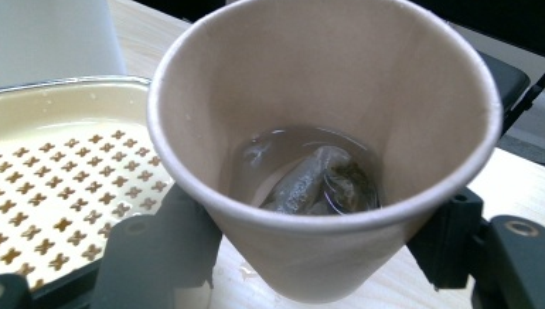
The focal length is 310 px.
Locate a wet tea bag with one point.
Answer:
(313,182)

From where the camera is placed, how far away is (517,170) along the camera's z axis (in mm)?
319

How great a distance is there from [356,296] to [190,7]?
1538 mm

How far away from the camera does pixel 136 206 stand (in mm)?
151

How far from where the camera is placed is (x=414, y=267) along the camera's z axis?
9.59 inches

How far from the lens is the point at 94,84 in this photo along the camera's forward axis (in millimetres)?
179

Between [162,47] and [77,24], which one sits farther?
[162,47]

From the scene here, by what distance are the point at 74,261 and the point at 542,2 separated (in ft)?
2.790

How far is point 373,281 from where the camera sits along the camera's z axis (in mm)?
234

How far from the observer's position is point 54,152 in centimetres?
17.3

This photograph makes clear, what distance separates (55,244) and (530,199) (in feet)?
1.247

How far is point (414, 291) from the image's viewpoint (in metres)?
0.231

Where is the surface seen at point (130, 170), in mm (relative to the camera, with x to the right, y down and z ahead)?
(-76, 9, 167)

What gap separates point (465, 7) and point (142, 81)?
2.643ft

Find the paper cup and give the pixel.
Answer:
[324,122]

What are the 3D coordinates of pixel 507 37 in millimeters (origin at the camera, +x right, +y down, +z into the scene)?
(537, -267, 681)

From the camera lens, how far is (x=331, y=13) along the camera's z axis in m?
0.088

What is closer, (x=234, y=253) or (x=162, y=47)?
(x=234, y=253)

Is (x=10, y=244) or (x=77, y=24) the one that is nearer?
(x=10, y=244)
